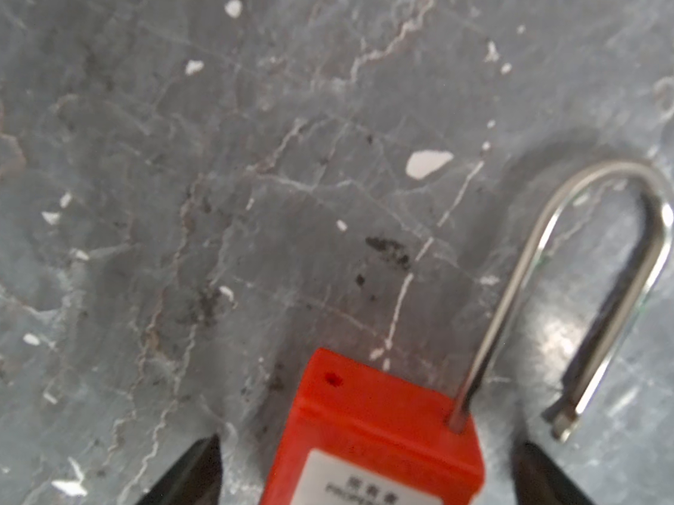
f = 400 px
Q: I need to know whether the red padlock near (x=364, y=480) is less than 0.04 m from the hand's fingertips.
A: Yes
